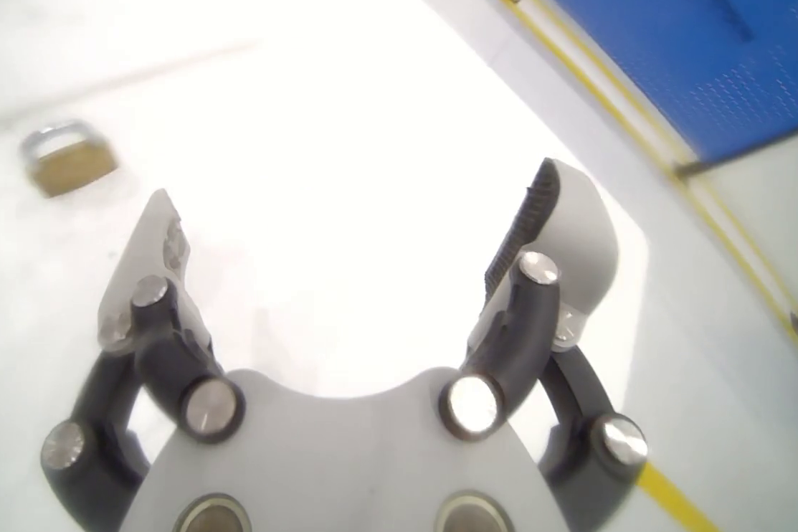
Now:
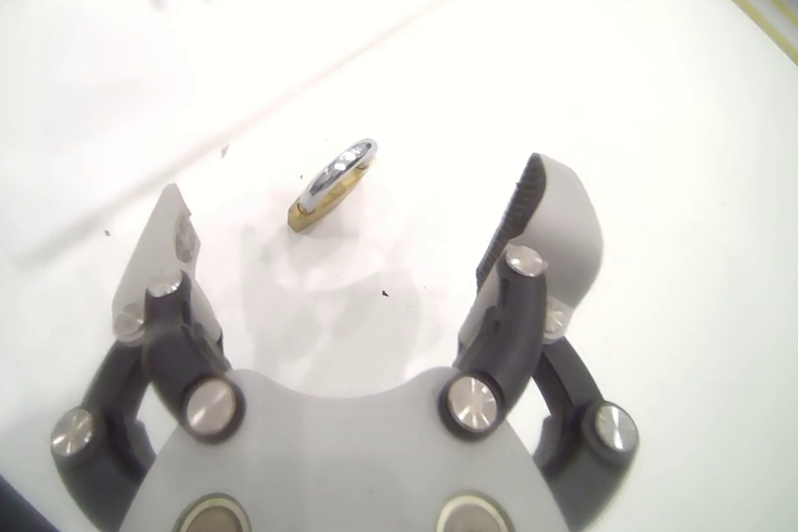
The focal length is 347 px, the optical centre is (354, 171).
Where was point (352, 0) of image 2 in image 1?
[163, 39]
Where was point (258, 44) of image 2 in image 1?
[67, 58]
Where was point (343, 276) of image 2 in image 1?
[85, 242]
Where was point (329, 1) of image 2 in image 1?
[142, 37]
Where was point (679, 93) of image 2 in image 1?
[434, 146]
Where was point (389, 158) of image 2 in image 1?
[156, 159]
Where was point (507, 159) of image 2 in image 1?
[263, 174]
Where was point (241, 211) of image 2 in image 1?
[9, 180]
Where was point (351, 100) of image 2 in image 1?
[136, 111]
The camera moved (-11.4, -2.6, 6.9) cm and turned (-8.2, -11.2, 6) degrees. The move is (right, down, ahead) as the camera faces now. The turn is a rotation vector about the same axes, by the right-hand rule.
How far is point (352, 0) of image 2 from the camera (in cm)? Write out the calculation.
Match in image 1: (163, 39)
Lens distortion: small
Corrected for the turn = (163, 39) rotated by (8.2, 11.2, -6) degrees = (221, 11)
Parallax in x = 221 − 352 = -131 px
Pixels from centre = 221 − 354 = -133 px
Depth = (focal length × move right − pixels from centre × move ahead) / parallax = (347 × (-11.4) − (-133) × 6.9) / (-131) = (-3955.8 − (-917.7)) / (-131) = -3038.1 / (-131) = 23.2 cm
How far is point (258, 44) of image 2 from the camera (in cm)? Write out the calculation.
Match in image 1: (67, 58)
Lens distortion: too large to triangulate
Depth ≈ 19.8 cm
